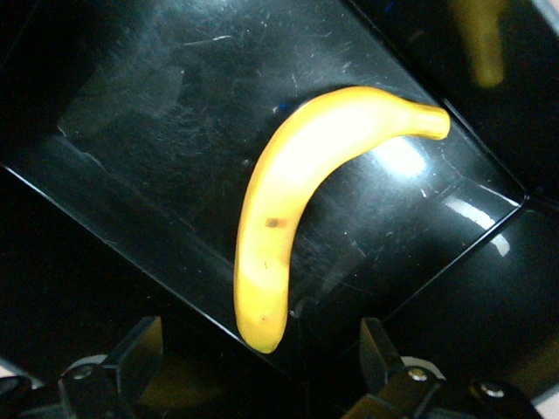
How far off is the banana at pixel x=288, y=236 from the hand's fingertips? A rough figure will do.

6 cm.

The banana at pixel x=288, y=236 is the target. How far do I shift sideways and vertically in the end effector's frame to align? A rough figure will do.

1 cm right; 5 cm up.

